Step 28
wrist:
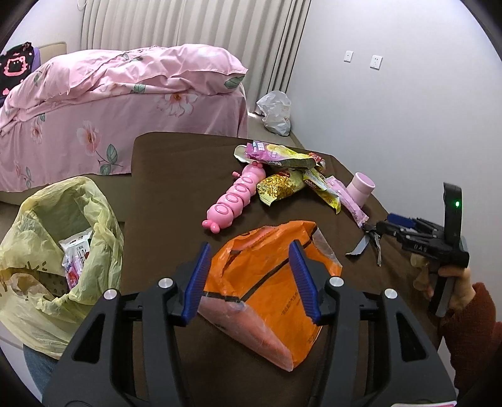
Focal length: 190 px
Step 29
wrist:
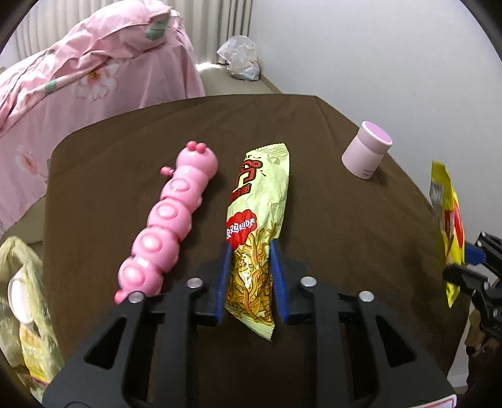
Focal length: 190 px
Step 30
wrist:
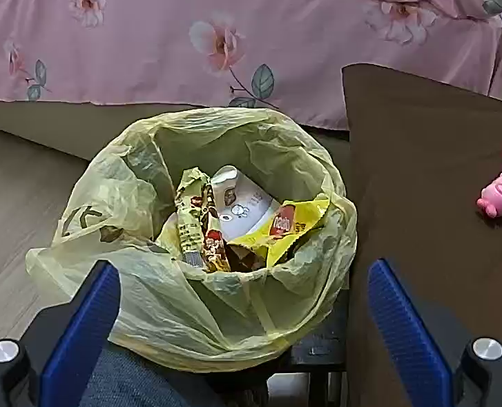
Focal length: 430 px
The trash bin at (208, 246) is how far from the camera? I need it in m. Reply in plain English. 0.364 m, roughly.
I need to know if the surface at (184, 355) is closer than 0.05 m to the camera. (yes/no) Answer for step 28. No.
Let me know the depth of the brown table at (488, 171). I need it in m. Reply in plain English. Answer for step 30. Approximately 0.386 m.
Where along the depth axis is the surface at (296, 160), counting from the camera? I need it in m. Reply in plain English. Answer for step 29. Close to 0.225 m.
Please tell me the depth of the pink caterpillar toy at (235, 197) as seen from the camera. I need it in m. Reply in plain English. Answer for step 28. 0.238 m from the camera.
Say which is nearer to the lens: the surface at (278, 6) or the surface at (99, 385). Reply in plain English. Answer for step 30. Going with the surface at (99, 385).
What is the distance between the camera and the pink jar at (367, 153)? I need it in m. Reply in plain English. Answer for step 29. Maybe 0.205 m.
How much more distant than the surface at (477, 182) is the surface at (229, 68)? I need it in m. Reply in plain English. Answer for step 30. Close to 0.365 m.
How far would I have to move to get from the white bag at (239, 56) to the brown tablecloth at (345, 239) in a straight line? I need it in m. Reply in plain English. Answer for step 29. That's roughly 1.702 m.
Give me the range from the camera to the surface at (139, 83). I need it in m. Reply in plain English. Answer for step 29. Looks like 0.269 m.
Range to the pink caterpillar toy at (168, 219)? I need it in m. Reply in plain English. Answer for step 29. 0.124 m.
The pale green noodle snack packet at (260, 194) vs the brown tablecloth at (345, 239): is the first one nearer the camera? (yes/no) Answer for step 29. Yes.
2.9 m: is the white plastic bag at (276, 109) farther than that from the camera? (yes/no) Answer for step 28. No.
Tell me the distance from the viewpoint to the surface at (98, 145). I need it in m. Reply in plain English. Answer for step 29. Depth: 0.185 m.
